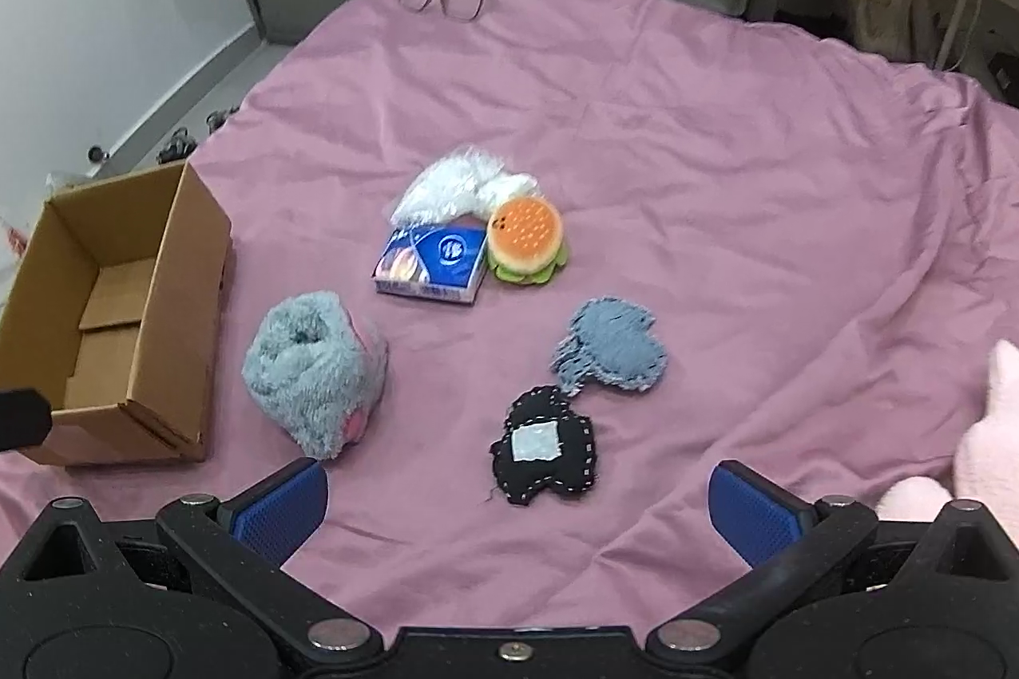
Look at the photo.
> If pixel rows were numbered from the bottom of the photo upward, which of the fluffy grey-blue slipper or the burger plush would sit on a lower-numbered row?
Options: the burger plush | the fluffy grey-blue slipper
the fluffy grey-blue slipper
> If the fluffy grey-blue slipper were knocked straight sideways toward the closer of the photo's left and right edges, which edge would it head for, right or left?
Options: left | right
left
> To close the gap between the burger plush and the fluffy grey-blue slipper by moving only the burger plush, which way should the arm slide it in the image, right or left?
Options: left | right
left
